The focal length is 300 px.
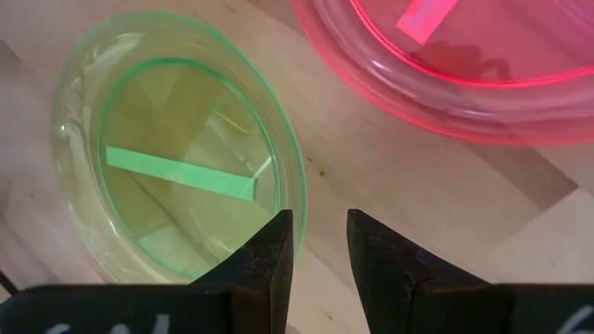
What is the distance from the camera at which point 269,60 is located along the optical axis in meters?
0.13

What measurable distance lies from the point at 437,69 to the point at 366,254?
74 mm

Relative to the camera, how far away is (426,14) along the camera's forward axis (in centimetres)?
10.7

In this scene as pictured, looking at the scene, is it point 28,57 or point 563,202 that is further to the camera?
point 28,57

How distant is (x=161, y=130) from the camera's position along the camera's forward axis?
162mm

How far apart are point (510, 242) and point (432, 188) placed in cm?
3.5

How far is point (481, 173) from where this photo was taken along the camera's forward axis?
0.375ft

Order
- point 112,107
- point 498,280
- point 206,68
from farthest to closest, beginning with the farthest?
point 112,107 → point 206,68 → point 498,280

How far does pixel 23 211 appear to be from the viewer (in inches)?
9.01

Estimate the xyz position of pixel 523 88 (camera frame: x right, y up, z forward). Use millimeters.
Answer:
(79, 28, 102)

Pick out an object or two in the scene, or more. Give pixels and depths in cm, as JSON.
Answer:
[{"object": "green plate", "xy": [176, 199], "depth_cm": 17.0}]

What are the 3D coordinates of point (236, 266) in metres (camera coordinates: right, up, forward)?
(-0.012, -0.021, 0.063)

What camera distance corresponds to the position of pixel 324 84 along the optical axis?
4.95 inches

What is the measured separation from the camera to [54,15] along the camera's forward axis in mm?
171

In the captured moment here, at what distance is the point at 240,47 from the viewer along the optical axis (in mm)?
135

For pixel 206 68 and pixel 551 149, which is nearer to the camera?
pixel 551 149

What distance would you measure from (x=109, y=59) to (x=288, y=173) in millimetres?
119

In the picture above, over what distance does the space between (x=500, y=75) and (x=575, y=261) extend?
0.07 metres
